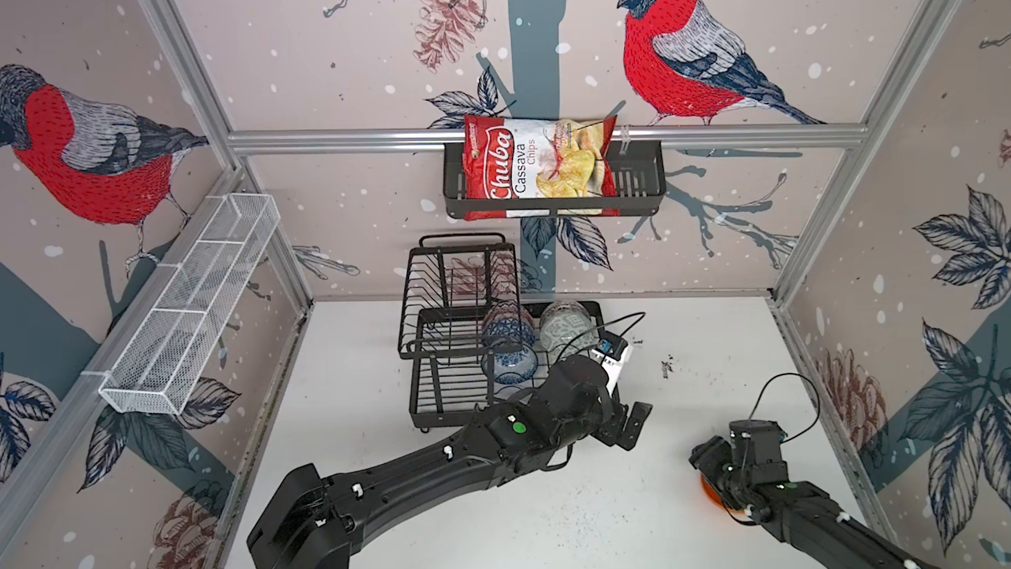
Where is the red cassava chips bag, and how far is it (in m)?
(505, 157), 0.908 m
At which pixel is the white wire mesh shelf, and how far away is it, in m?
(165, 355), 0.730 m
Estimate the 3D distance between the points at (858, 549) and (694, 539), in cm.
37.9
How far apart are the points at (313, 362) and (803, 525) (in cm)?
98.1
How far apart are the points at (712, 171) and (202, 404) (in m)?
1.094
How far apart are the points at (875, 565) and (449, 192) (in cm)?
83.1
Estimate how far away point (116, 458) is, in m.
0.710
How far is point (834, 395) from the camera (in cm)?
109.4
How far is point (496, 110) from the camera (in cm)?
96.5
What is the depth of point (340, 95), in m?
0.932
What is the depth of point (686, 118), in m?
0.970
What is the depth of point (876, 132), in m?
0.945
